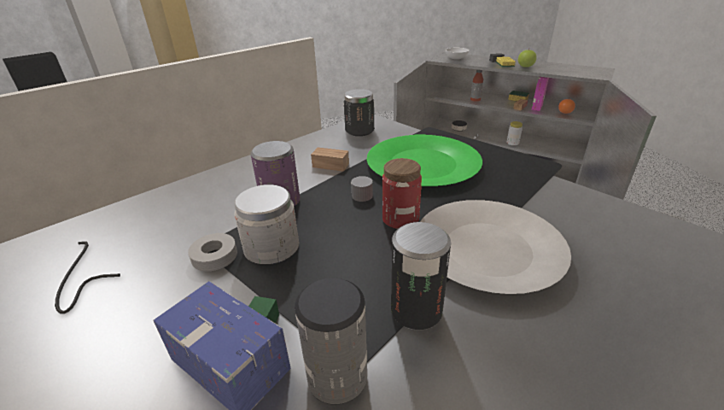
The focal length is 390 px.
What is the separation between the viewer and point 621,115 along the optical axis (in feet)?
5.117

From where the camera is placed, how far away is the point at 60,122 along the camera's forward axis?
86.3cm

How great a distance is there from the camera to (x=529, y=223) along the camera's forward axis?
64.0 cm

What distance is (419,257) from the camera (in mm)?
419

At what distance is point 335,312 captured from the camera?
0.355m

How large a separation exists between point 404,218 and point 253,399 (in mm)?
346

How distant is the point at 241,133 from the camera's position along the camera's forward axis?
1.172 m

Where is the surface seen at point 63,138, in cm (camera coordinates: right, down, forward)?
(-66.8, -14.8, 87.9)

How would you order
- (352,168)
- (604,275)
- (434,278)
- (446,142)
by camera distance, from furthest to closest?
(446,142), (352,168), (604,275), (434,278)

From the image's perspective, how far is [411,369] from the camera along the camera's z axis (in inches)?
17.43

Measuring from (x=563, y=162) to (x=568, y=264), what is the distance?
1849 millimetres

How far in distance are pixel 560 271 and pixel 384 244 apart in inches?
9.98

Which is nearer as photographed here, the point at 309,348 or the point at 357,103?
the point at 309,348

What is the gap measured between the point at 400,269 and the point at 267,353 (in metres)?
0.165

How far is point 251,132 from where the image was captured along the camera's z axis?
1.194 meters

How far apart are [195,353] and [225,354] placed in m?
0.030

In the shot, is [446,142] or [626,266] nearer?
[626,266]

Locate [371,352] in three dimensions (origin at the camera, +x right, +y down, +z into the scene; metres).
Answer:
(0.012, 0.173, 0.461)

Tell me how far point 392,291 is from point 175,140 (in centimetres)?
82.8

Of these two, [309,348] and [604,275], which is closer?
[309,348]

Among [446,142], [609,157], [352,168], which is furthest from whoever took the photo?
[609,157]

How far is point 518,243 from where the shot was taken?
2.016ft

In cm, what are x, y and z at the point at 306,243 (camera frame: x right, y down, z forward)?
(-8.9, 6.2, 63.6)
